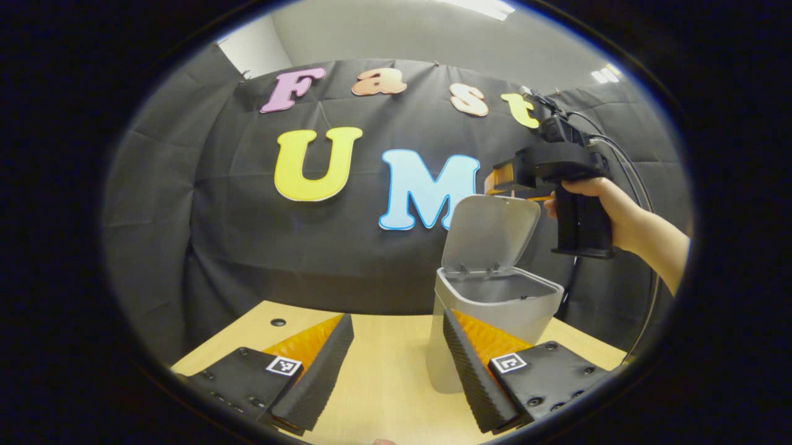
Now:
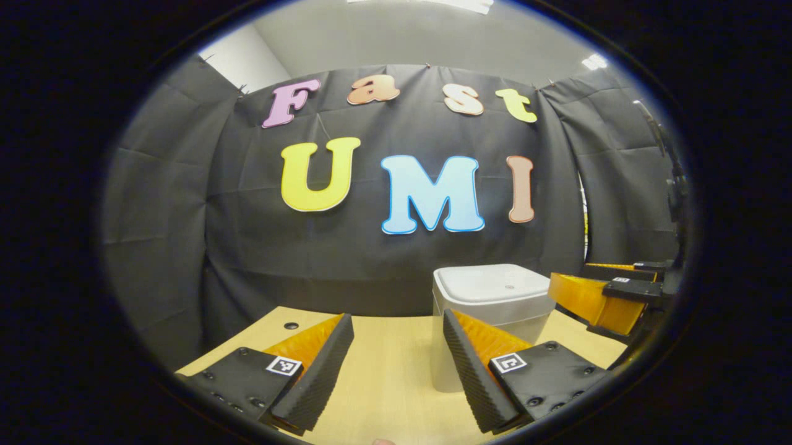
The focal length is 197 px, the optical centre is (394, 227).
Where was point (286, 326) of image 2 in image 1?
[272, 322]
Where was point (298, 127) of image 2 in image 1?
[298, 114]
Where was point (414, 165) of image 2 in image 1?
[416, 161]
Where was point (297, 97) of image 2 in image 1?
[300, 84]
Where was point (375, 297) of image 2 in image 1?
[367, 294]
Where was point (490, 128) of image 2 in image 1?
[494, 130]
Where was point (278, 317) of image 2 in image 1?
[264, 312]
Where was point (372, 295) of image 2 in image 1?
[364, 292]
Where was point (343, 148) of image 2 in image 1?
[344, 137]
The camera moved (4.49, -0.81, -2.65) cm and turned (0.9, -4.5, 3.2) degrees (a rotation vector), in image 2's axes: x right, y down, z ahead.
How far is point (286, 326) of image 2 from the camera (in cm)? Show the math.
In image 1: (272, 322)
Lens distortion: too large to triangulate
Depth ≈ 58.2 cm
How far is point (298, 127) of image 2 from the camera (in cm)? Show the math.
In image 1: (298, 114)
Lens distortion: too large to triangulate
Depth ≈ 72.2 cm
